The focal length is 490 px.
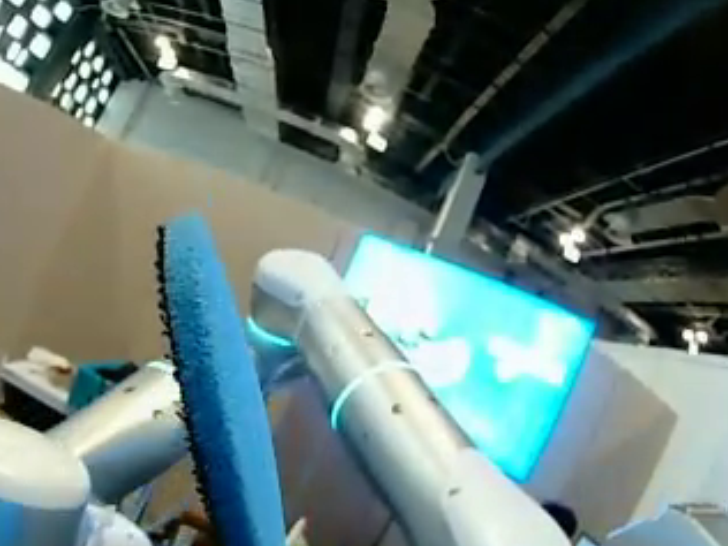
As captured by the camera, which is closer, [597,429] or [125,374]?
[125,374]

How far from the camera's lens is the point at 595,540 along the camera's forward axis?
2.077 metres

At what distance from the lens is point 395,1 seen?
13.710ft

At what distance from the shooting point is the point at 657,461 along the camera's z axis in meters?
2.436

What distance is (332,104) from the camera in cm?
705.4

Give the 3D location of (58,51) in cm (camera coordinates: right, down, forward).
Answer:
(-434.1, -365.4, 584.2)

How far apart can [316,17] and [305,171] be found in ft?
8.821

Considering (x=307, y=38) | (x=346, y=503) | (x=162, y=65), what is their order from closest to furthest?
(x=346, y=503), (x=307, y=38), (x=162, y=65)

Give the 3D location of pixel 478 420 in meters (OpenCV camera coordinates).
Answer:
(0.441, 0.533, 1.739)

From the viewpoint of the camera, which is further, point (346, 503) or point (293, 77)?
point (293, 77)

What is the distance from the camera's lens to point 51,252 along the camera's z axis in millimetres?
2432

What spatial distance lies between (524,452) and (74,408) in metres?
1.691

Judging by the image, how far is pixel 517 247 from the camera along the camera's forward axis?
774.9 cm

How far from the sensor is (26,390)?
5.016ft

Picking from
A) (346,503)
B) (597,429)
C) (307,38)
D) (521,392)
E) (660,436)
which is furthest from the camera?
(307,38)

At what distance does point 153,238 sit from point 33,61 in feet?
18.409

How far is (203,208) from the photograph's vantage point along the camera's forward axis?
243.5 cm

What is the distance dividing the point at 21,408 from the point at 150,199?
52.38 inches

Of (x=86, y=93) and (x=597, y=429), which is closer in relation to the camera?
(x=597, y=429)

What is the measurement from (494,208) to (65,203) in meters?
6.275

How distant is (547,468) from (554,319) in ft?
2.946

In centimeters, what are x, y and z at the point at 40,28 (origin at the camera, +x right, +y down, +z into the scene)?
(-439.2, -389.8, 536.0)

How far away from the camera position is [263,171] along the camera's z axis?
24.195 ft
